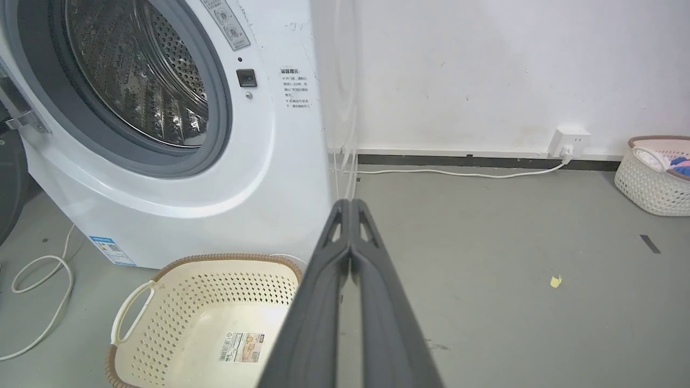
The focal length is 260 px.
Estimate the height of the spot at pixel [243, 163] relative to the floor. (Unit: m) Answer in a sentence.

Its height is 0.352 meters.

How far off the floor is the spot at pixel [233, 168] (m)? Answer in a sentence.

It's 0.340 meters up.

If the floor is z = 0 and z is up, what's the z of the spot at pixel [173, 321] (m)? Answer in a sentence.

Its height is 0.057 meters.

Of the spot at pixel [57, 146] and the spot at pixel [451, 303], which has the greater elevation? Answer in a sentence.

The spot at pixel [57, 146] is higher.

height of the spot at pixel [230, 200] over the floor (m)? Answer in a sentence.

Its height is 0.275 meters.

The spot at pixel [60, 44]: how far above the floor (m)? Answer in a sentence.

It's 0.529 meters up.

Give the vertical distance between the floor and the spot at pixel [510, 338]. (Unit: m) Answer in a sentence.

It's 0.000 meters up.

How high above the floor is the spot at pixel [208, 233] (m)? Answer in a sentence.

It's 0.196 meters up.

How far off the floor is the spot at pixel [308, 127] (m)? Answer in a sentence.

Its height is 0.424 meters.

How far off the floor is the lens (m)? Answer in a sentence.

It's 0.581 meters up.

